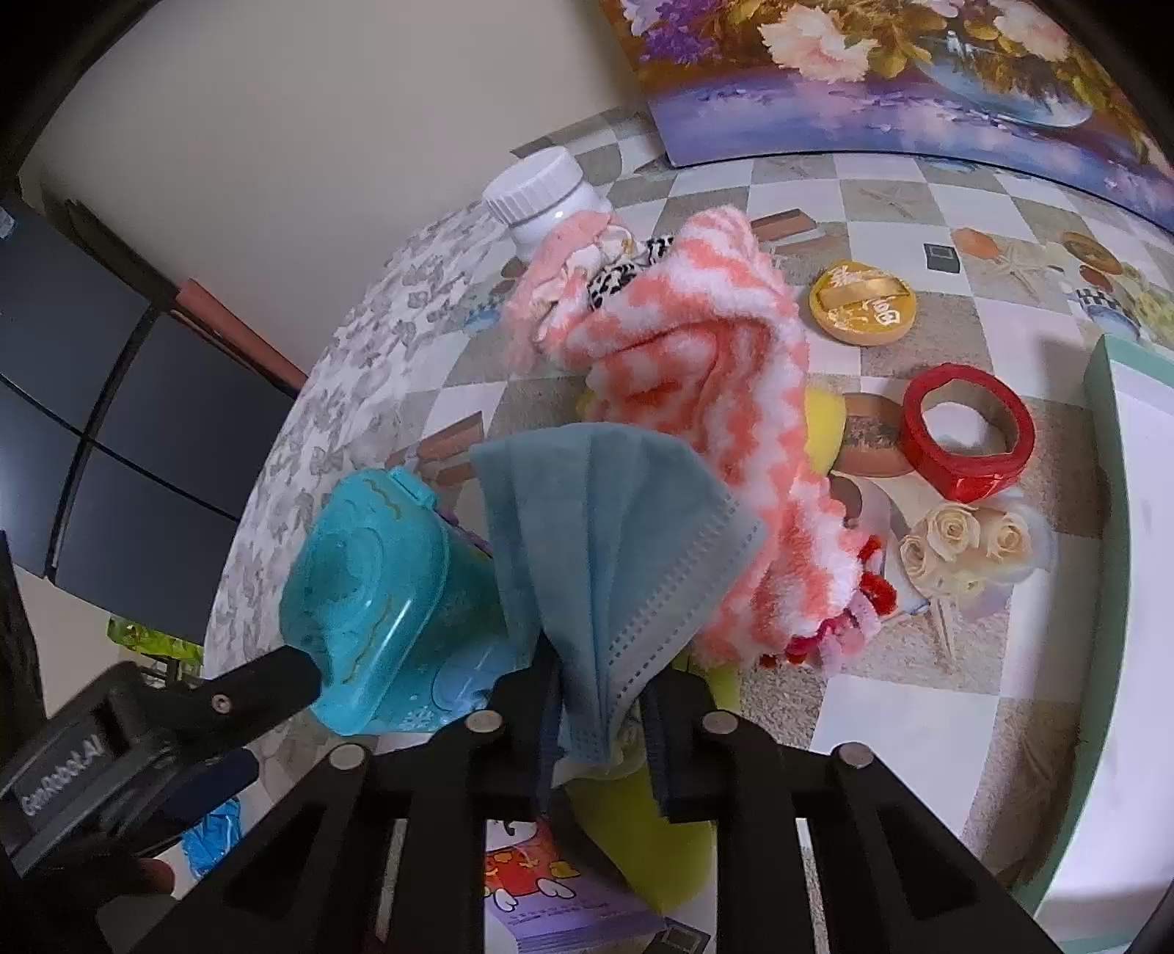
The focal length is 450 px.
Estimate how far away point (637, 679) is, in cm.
9.9
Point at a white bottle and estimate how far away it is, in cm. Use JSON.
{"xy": [544, 187], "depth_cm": 16.7}
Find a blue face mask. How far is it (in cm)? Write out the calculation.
Position in the image: (617, 538)
Endpoints: (503, 610), (750, 559)
Span in pixels = sqrt((750 - 503)^2 + (610 - 559)^2) = 252 px
Actual span ≈ 6.1 cm
Distance = focal length * actual span / span in pixels = 450 * 6.1 / 252 = 10.9 cm
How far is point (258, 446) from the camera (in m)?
1.087
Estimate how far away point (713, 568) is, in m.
0.100
